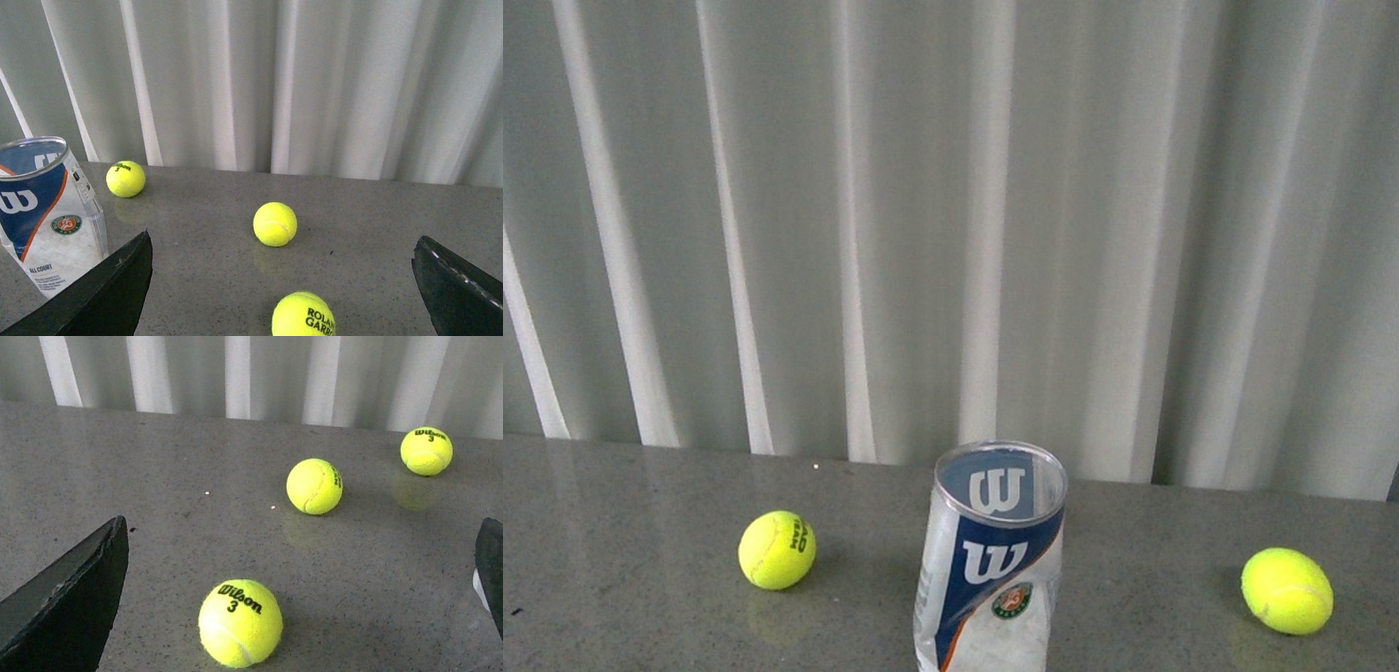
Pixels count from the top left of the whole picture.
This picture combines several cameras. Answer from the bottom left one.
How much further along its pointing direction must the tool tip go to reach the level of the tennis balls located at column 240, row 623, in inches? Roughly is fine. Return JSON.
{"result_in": 5}
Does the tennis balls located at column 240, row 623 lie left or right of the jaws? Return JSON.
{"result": "left"}
